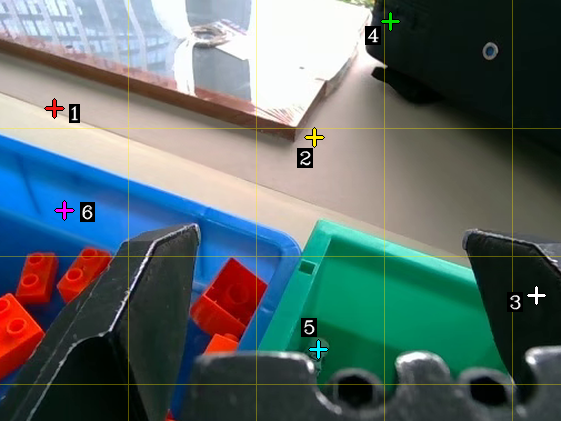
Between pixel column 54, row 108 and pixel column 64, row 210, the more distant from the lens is pixel column 54, row 108.
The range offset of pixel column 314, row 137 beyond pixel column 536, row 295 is 33.0 cm.
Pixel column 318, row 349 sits 22.1 cm from the camera.
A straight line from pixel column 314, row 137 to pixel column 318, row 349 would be 22.6 cm long.
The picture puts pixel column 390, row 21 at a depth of 43.6 cm.
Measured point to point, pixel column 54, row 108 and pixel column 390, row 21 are 32.6 cm apart.
